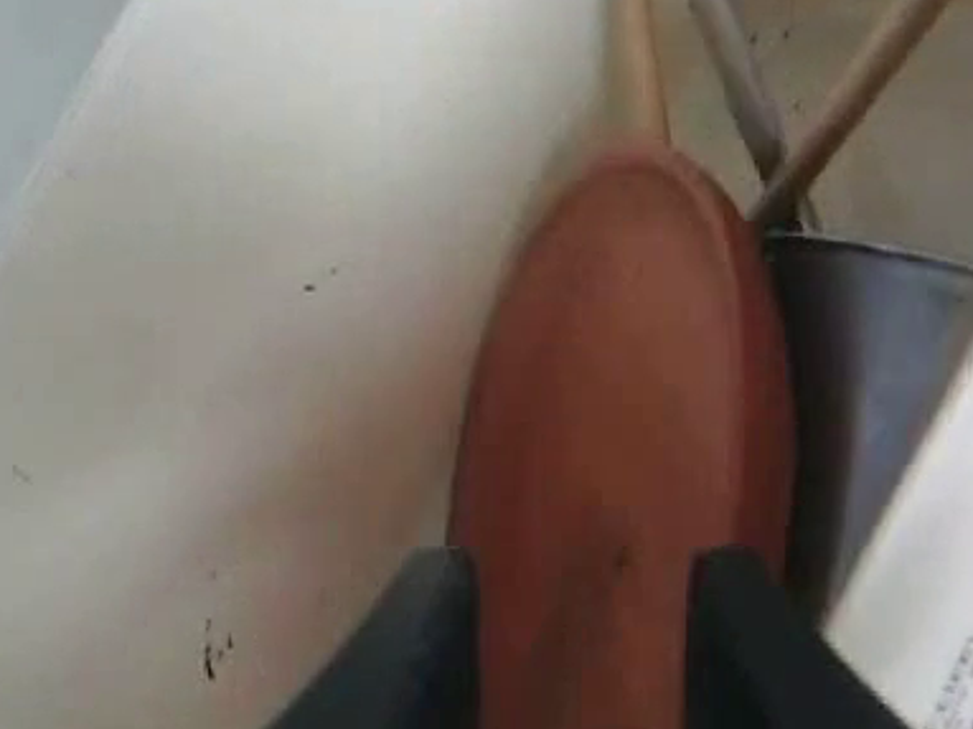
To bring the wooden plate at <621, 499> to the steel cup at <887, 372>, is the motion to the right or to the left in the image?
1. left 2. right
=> 2.
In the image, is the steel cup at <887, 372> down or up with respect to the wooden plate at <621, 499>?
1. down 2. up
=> 2.
